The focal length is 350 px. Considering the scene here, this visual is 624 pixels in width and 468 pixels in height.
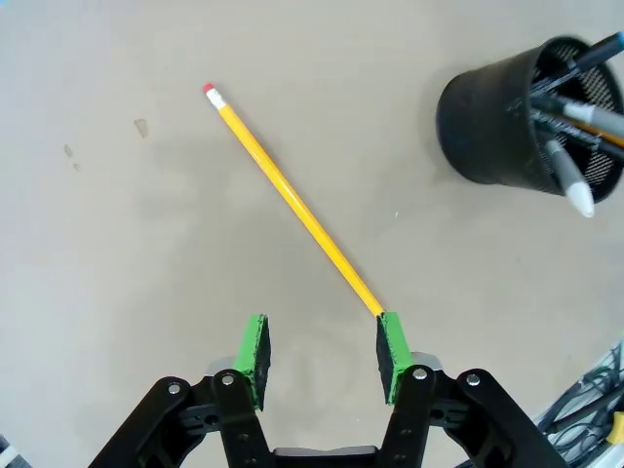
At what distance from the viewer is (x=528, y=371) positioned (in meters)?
0.267

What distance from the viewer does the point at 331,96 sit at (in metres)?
0.202

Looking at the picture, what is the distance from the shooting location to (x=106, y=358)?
226 millimetres

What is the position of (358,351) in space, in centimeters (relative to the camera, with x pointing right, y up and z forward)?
(3.3, -8.0, 24.1)

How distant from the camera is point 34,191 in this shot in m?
0.193

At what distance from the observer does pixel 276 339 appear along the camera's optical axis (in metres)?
0.233

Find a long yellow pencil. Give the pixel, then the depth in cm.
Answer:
[292,200], 20.9 cm

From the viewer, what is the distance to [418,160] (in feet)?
0.706

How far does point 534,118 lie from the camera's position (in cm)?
15.9

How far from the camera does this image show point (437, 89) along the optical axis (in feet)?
0.676

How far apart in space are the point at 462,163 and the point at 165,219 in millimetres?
189

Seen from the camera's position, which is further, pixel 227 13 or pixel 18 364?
pixel 18 364

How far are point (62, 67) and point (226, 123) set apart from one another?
130mm

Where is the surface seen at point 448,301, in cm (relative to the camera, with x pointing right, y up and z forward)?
(9.8, -4.5, 23.9)

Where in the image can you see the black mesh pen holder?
(506,117)

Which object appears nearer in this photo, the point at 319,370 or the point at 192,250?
the point at 192,250

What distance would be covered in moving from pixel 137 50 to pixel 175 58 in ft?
0.091

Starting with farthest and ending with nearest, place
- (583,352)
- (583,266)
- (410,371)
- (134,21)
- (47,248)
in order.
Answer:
(583,352)
(583,266)
(47,248)
(134,21)
(410,371)

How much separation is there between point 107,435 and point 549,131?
400 millimetres
